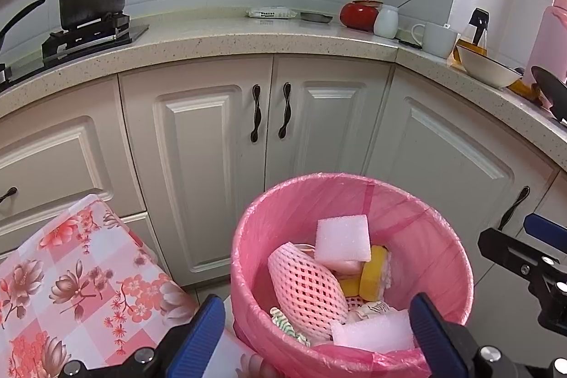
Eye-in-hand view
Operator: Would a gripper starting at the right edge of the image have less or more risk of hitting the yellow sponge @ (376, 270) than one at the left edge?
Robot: More
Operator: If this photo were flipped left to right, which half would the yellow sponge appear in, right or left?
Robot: Left
